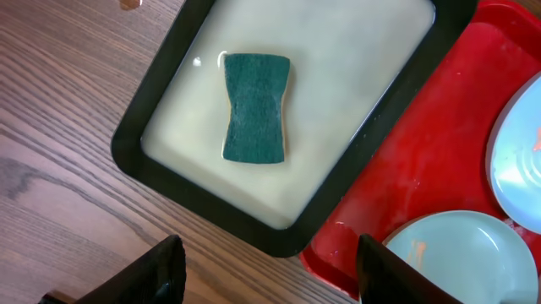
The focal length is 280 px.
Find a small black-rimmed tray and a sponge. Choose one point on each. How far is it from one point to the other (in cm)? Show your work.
Small black-rimmed tray: at (365, 47), depth ≈ 24.4 cm
Sponge: at (256, 71), depth ≈ 21.9 cm
Offset in the image plane ≈ 10.0 cm
Depth offset = 24.4 − 21.9 = 2.5 cm
Total distance = √(offset in the image plane² + depth offset²) = √(10.0² + 2.5²) = 10.3 cm
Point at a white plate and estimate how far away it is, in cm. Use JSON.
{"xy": [459, 245], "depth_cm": 28.2}
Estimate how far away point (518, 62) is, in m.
0.248
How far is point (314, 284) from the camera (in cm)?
29.5
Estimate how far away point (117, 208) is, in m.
0.275
